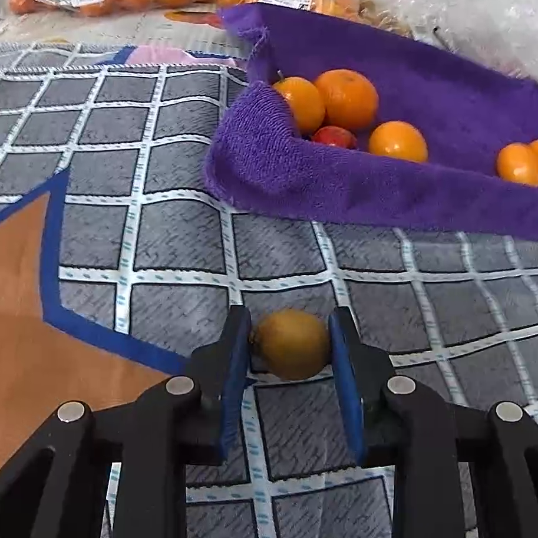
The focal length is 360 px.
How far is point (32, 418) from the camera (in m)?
0.079
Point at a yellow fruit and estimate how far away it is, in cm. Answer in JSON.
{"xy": [293, 340], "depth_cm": 10.8}
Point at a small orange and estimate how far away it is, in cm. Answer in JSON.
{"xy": [302, 96], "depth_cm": 17.9}
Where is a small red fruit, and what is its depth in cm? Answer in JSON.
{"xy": [339, 133], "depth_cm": 17.6}
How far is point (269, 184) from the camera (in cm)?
15.0
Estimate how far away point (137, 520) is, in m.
0.040
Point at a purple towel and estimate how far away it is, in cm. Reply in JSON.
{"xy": [469, 109], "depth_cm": 29.9}
